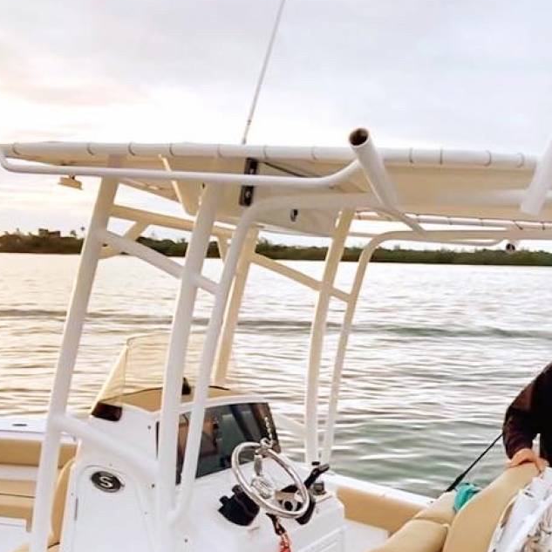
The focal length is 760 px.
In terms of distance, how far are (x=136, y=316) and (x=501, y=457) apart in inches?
545

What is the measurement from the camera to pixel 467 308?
23.7m

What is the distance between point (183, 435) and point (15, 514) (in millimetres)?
1975

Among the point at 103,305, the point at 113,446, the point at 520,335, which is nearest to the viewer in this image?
the point at 113,446

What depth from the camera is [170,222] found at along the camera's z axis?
2859 millimetres

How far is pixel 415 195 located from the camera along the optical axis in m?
2.53

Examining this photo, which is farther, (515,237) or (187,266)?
(515,237)

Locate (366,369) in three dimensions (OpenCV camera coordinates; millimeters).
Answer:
(1565, 1597, 12932)

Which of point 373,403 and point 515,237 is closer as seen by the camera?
point 515,237

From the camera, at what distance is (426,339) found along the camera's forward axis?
1679 centimetres

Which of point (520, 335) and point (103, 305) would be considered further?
point (103, 305)

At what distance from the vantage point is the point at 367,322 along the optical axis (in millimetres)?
19427

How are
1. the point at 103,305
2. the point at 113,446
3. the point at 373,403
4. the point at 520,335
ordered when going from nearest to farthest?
the point at 113,446, the point at 373,403, the point at 520,335, the point at 103,305

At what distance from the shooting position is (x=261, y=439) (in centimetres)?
305

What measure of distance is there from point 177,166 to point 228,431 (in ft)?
3.30

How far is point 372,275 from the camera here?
1351 inches

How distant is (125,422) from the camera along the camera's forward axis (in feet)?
9.02

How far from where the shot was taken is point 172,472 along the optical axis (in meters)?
2.49

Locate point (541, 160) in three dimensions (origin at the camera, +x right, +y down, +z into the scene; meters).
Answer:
(0.58, -0.25, 1.66)

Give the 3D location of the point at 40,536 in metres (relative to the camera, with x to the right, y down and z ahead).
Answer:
(-0.84, 0.95, 2.81)

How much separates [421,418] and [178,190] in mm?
7044

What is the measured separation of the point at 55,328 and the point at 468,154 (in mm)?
16672

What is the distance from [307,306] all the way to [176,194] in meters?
18.6
